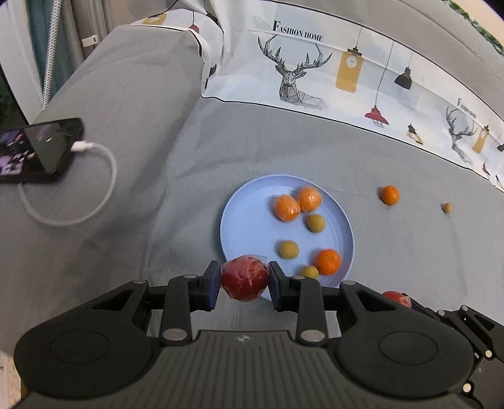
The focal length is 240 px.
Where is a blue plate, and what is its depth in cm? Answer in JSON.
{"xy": [251, 229], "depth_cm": 33.3}
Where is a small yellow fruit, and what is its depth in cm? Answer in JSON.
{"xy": [289, 250], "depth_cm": 30.9}
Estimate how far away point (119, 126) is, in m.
0.217
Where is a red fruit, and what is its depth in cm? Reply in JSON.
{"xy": [244, 276], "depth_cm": 12.9}
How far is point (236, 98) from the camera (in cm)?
49.4
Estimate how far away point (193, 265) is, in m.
0.298
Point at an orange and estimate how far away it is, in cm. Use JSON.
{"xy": [328, 260], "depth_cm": 30.1}
